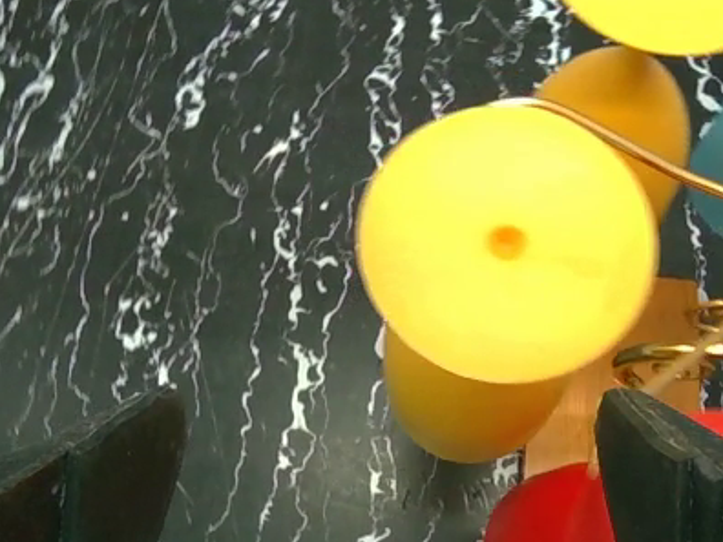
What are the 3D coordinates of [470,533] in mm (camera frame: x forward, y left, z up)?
(469, -73, -177)

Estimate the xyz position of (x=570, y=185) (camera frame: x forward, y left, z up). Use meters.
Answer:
(0.184, -0.054, 0.022)

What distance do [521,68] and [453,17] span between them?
78mm

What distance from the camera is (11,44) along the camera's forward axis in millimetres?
652

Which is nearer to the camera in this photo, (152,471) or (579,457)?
(152,471)

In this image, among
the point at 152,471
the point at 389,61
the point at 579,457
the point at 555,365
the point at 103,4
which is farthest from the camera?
the point at 103,4

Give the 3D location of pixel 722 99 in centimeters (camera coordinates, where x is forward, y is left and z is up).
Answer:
(58.7, -30.4, 14.5)

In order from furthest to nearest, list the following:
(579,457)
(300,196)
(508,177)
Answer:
1. (300,196)
2. (579,457)
3. (508,177)

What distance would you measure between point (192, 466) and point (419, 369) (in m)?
0.295

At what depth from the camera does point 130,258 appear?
56.6cm

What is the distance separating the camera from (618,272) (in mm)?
174

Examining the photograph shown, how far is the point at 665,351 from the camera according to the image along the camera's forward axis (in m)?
0.332

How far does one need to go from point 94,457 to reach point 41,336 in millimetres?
481

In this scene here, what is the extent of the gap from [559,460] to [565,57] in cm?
34.6

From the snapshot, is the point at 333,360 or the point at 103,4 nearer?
the point at 333,360

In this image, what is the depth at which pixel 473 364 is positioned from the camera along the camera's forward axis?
6.65 inches

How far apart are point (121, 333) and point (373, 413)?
195 millimetres

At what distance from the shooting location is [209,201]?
0.580 metres

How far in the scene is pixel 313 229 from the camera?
1.855ft

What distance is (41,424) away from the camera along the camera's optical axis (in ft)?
1.706

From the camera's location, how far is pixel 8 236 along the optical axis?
22.84 inches

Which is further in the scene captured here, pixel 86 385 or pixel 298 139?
pixel 298 139

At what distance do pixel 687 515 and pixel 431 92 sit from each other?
54.4 cm
